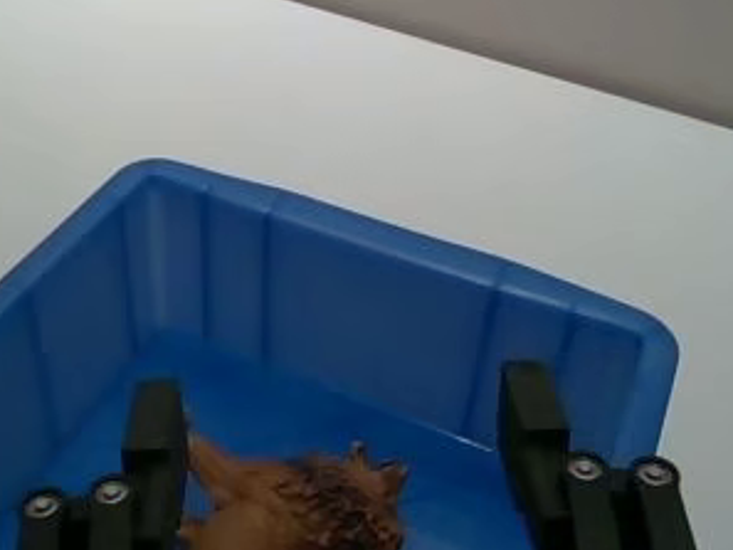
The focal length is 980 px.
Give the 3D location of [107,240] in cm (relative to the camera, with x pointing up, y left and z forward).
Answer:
(1.1, 8.2, 30.4)

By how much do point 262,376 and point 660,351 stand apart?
0.14 metres

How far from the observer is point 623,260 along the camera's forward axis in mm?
418

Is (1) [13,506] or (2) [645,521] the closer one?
(2) [645,521]

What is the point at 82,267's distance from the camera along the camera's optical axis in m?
0.29

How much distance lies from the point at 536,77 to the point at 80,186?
9.80 inches

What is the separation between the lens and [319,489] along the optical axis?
0.28 metres

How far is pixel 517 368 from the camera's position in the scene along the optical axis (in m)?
0.17

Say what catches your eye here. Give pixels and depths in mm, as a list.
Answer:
- brown four-legged doll [282,529]: 264 mm
- blue box [393,267]: 298 mm

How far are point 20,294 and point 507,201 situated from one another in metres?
0.24

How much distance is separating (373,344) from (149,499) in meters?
0.17

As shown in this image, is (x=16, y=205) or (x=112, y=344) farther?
(x=16, y=205)

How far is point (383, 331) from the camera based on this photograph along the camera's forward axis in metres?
0.32

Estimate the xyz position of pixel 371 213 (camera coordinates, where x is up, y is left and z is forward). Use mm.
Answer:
(28, -2, 428)

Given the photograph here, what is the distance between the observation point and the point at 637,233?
432 mm

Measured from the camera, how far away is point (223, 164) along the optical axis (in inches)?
17.49

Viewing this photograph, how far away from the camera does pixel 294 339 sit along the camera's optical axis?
335mm

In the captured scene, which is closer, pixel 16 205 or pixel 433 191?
pixel 16 205
